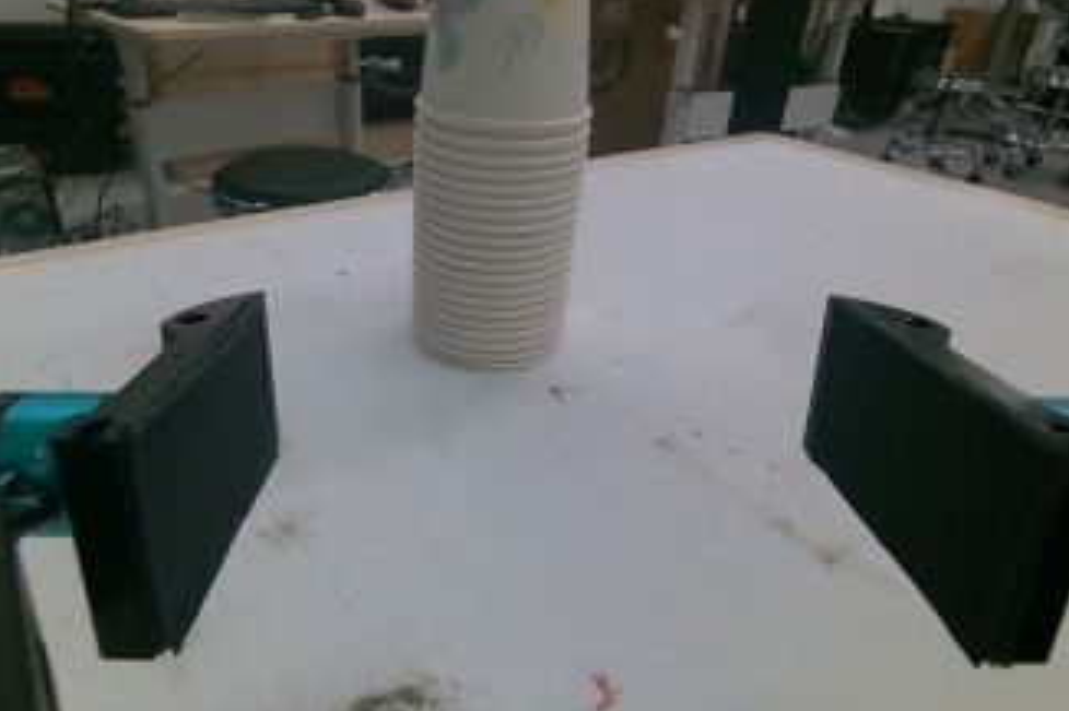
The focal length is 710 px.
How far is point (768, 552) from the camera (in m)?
0.227
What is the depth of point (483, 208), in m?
0.277
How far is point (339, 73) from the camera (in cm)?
196.5
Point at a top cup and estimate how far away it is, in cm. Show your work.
Pixel: (506, 73)
Edges: (431, 27), (588, 27)
Size in pixels = 588 - 431 = 157 px
Real size ~ 5.8 cm
Depth = focal length * real size / size in pixels = 710 * 5.8 / 157 = 26.2 cm
